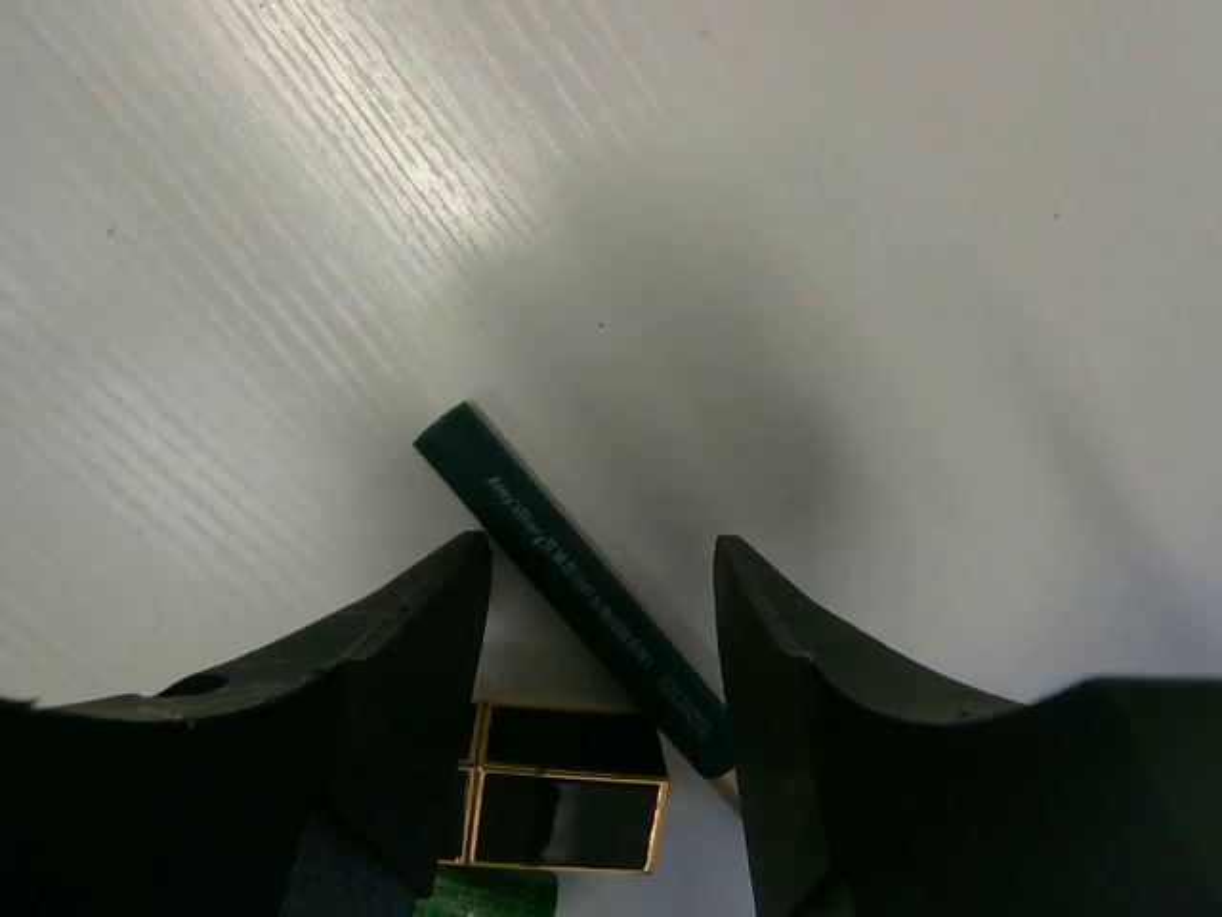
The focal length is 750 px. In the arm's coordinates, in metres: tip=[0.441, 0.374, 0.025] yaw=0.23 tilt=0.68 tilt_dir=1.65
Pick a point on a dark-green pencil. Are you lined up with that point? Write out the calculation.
Dark-green pencil: at (566, 572)
Where the gripper would land if lowered straight down: (598, 549)
Error right in the picture: about -0.007 m
Error up in the picture: about -0.003 m
Picture right, in the arm's axes = (cos(yaw), sin(yaw)) = (cos(0.23), sin(0.23)) = (0.974, 0.228)
Picture up, in the arm's axes = (-sin(yaw), cos(yaw)) = (-0.228, 0.974)
Move = error right * picture right + error up * picture up = -0.007 * (0.974, 0.228) + (-0.003) * (-0.228, 0.974) = (-0.006, -0.005) m
New position = tip + move = (0.441, 0.374) + (-0.006, -0.005) = (0.435, 0.369) m
Distance to move = sqrt((-0.006)^2 + (-0.005)^2) = 0.008 m
Lined up (within 0.02 m)? 0.008 < 0.02, so yes
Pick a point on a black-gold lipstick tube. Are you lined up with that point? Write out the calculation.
Black-gold lipstick tube: at (562, 810)
Where the gripper would land if lowered straight down: (598, 549)
Error right in the picture: about -0.009 m
Error up in the picture: about -0.046 m
Picture right, in the arm's axes = (cos(yaw), sin(yaw)) = (cos(0.23), sin(0.23)) = (0.974, 0.228)
Picture up, in the arm's axes = (-sin(yaw), cos(yaw)) = (-0.228, 0.974)
Move = error right * picture right + error up * picture up = -0.009 * (0.974, 0.228) + (-0.046) * (-0.228, 0.974) = (0.002, -0.047) m
New position = tip + move = (0.441, 0.374) + (0.002, -0.047) = (0.443, 0.327) m
Distance to move = sqrt(0.002^2 + (-0.047)^2) = 0.047 m
Lined up (within 0.02 m)? 0.047 >= 0.02, so no
